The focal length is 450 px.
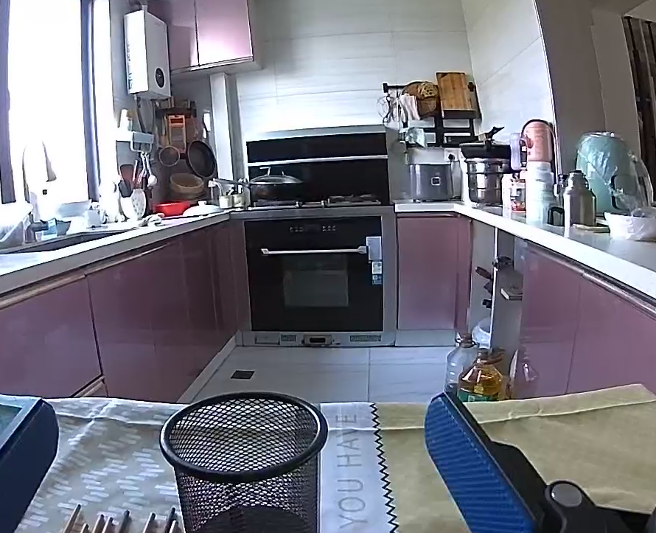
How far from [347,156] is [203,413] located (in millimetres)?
2630

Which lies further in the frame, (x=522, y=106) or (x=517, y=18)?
(x=522, y=106)

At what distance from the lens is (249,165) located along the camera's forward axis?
281.0 centimetres

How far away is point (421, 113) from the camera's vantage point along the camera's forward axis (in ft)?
8.973

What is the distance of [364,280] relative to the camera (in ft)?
8.092

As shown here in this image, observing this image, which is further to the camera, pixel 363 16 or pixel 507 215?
pixel 363 16

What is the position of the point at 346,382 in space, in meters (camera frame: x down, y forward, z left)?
(0.550, 2.111, -0.100)

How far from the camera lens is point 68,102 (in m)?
1.996

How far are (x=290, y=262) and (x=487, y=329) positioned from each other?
1121 mm

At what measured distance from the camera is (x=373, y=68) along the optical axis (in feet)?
9.076

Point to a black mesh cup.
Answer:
(244, 492)

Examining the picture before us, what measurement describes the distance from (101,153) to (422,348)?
2098mm

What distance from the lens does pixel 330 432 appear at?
376 mm

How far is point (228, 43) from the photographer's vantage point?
2.540m

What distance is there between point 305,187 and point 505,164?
4.094 feet

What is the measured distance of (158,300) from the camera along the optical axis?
1591 mm

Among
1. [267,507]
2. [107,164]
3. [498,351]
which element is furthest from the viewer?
[107,164]

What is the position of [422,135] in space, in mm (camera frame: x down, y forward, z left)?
(-819, 2754, -621)
